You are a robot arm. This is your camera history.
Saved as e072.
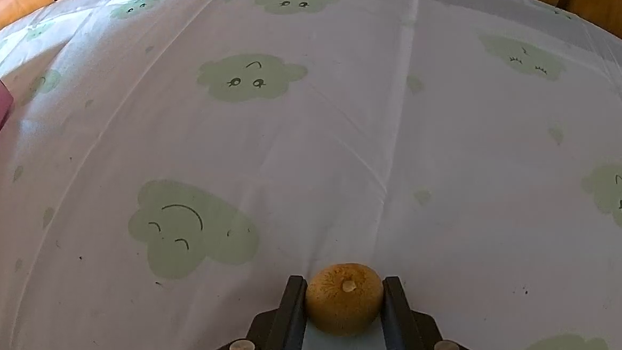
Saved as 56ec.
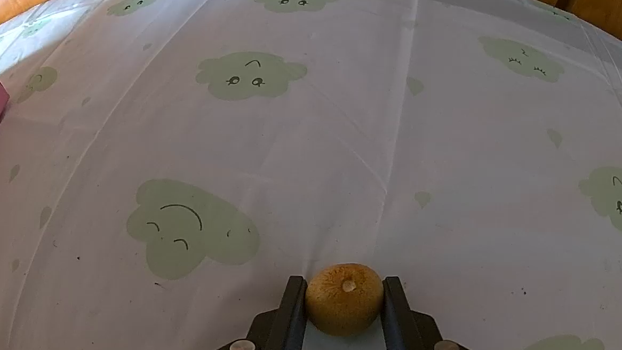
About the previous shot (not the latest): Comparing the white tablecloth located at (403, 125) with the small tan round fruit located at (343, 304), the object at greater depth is the white tablecloth.
